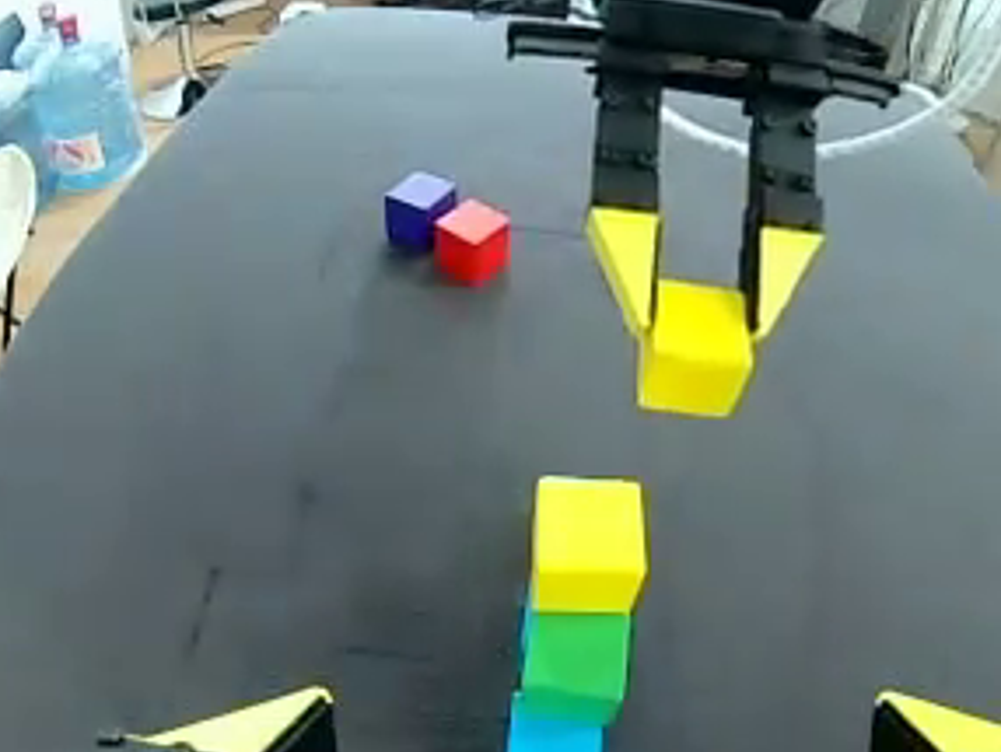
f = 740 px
Question: If the purple cube seen at (x=421, y=194) shifted slightly left in the frame, would the horizontal distance between the purple cube seen at (x=421, y=194) and the yellow cube seen at (x=586, y=515) shrink?
Answer: No

Question: If someone said the purple cube seen at (x=421, y=194) is farther from the camera than the green cube seen at (x=579, y=648), would they be right or wrong?
Answer: Right

Question: Reading the picture like a line of English text, which of the purple cube seen at (x=421, y=194) or the green cube seen at (x=579, y=648) would you reach last?
Answer: The green cube

